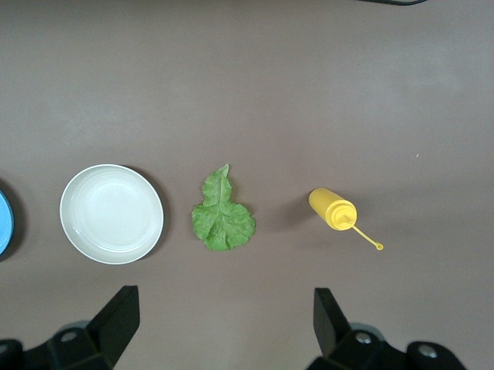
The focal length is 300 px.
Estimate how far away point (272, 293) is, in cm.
61.9
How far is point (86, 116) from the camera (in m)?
0.56
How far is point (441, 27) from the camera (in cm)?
53.5
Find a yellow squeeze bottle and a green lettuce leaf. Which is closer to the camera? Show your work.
Yellow squeeze bottle: at (335, 210), depth ≈ 44.0 cm
Green lettuce leaf: at (224, 223), depth ≈ 58.1 cm
Compare the depths: 44.0 < 58.1
Closer to the camera: yellow squeeze bottle
